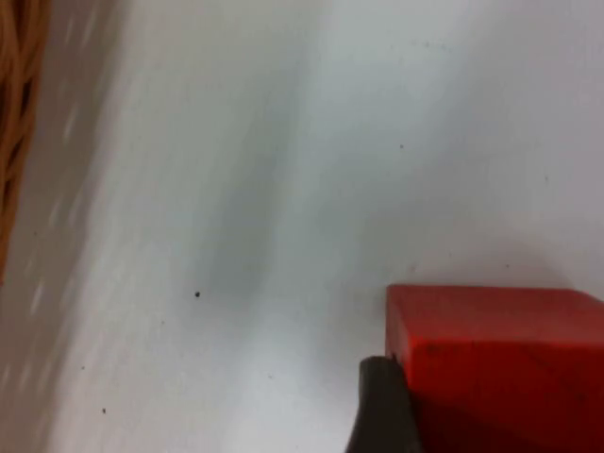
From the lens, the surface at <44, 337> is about 16 centimeters away.
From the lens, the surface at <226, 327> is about 16 centimeters away.
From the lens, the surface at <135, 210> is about 15 centimeters away.
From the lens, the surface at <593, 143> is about 14 centimeters away.
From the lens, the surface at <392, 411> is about 9 centimeters away.
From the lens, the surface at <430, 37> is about 14 centimeters away.
